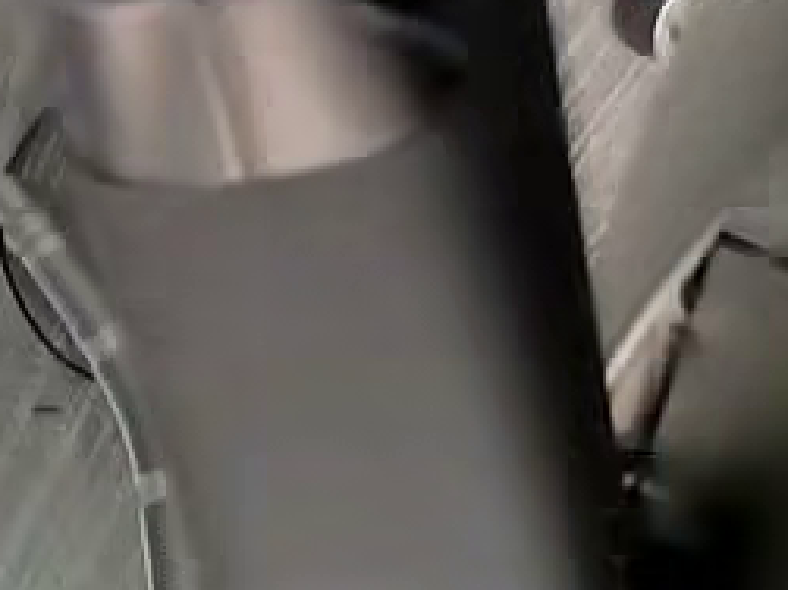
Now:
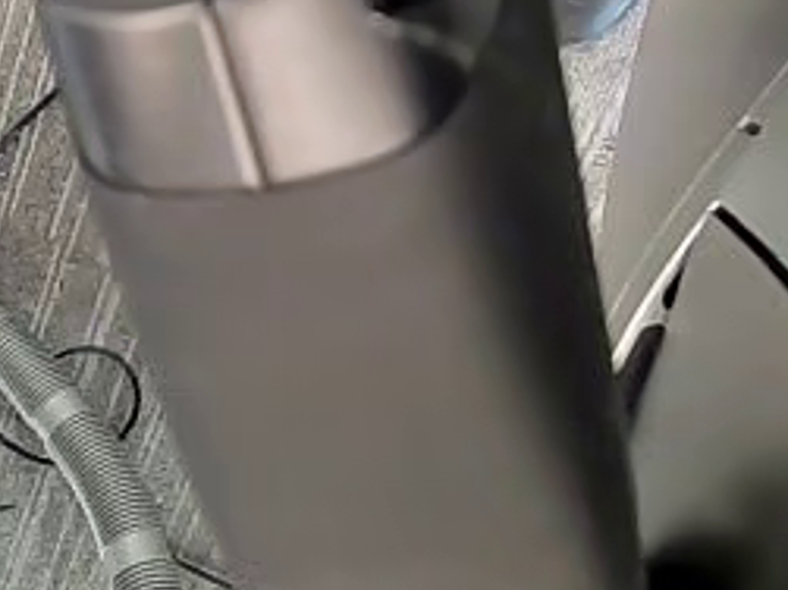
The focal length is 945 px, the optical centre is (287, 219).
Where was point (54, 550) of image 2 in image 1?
[91, 454]
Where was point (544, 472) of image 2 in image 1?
on the gripper
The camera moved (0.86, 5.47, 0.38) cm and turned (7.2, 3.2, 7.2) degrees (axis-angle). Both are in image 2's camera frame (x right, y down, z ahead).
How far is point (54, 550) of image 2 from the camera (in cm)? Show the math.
Match in image 1: (91, 454)
Lens distortion: small
Without the rotation = (91, 454) rotated by (-7.2, -3.2, -7.2) degrees = (66, 616)
Disparity in y = 616 - 550 = 66 px
Pixels from centre = 616 - 219 = 397 px
Depth = (focal length * move down - pixels from centre * move ahead) / disparity = (945 * 5.47 - 397 * 0.38) / 66 = (5169.15 - 150.86) / 66 = 5018.29 / 66 = 76.0 cm
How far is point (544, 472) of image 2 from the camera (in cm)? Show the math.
Match in image 1: it moves with the camera, so can't triangulate
Depth ≈ 5.4 cm
